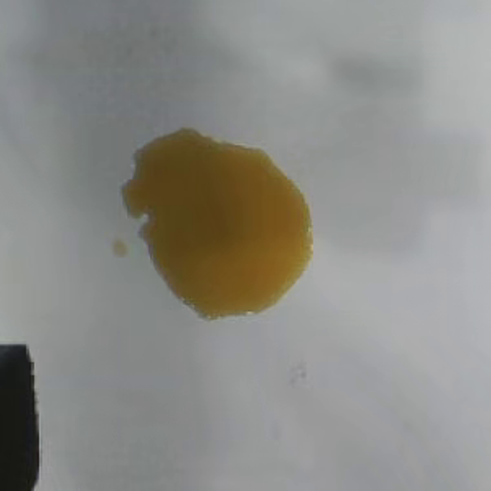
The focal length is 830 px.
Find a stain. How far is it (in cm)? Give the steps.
Position in the image: (221, 222)
Opposite edges: (181, 130), (267, 308)
Size in pixels = √((267 − 181)² + (308 − 130)²) = 198 px
Real size ≈ 6.2 cm
Distance = focal length × real size ÷ size in pixels = 830 × 6.2 ÷ 198 = 26.0 cm
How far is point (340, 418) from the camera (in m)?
0.26
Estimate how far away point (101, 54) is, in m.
0.27
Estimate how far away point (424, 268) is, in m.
0.24
